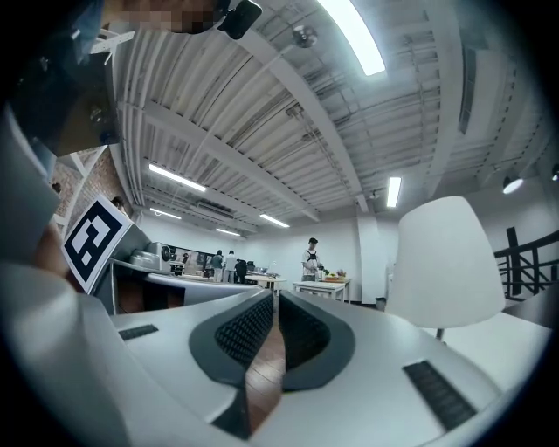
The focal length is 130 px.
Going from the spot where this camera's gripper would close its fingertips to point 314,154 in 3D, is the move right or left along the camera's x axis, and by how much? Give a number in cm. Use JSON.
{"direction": "right", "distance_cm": 61.3}

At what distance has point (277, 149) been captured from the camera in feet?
6.779

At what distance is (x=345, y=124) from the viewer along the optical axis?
4.833 ft

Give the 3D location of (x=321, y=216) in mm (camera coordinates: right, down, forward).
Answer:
(1389, -225, 4151)

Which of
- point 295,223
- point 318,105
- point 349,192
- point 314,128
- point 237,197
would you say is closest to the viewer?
point 318,105

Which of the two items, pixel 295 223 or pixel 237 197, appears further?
pixel 295 223

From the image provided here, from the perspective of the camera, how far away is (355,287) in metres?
2.948

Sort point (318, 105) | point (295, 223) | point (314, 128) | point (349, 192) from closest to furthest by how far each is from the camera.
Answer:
point (318, 105)
point (314, 128)
point (349, 192)
point (295, 223)

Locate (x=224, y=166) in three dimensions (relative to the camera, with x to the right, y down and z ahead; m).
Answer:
(-1.114, -1.168, 2.472)

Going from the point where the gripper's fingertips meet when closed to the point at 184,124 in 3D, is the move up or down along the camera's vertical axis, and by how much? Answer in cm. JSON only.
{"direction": "up", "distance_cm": 148.0}

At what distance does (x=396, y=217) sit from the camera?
2672 mm

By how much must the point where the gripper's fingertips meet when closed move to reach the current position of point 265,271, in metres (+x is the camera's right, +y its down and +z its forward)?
(-0.407, 1.493, 3.884)

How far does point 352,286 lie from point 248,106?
4294mm

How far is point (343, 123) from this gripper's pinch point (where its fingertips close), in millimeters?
2176

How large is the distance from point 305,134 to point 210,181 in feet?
7.889

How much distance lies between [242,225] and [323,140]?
13.737ft

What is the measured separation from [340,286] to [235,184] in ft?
10.044

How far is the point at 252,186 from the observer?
3125 millimetres

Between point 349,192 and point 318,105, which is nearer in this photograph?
point 318,105

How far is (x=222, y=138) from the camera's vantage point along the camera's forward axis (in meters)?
1.834

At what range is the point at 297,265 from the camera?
4195 mm

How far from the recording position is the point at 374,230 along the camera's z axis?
2.921 metres

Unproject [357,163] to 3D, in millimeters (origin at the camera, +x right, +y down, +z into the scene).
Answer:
(1473, -1115, 2134)

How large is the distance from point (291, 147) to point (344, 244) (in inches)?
113.20

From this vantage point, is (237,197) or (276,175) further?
(237,197)

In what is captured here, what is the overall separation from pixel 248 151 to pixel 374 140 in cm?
210.2

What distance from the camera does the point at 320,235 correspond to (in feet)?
13.103
